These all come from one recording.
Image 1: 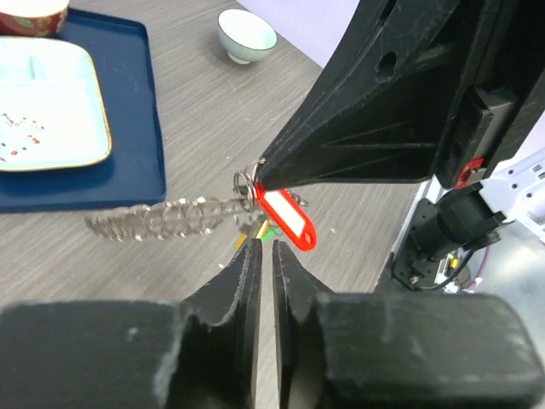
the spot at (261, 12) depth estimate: 751 mm
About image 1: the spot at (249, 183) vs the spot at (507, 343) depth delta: 133 mm
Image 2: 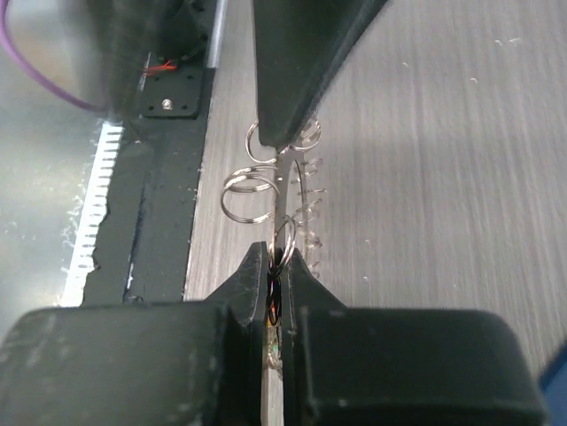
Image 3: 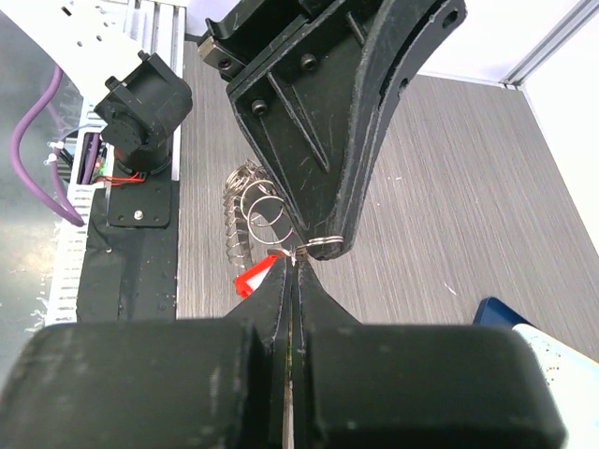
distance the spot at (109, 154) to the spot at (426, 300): 460 mm
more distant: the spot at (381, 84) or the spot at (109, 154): the spot at (109, 154)
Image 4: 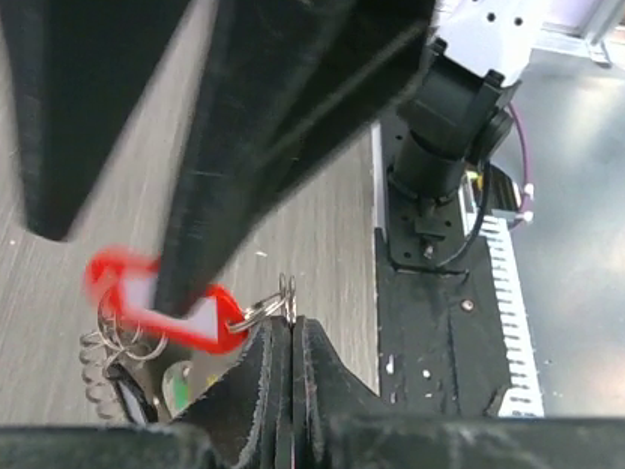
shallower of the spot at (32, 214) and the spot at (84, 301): the spot at (32, 214)
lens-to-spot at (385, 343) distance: 451 mm
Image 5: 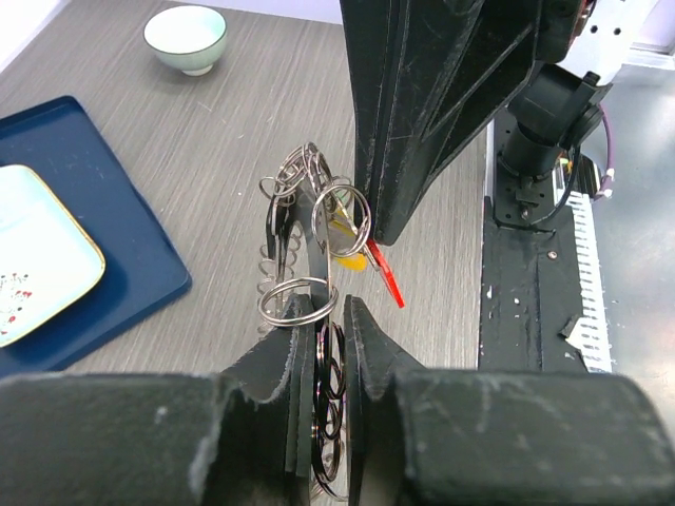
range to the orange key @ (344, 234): 142 mm
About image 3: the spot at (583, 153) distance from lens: 686 mm
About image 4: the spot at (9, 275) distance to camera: 429 mm
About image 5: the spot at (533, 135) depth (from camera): 456 mm
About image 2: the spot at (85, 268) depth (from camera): 351 mm
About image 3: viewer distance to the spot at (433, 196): 583 mm
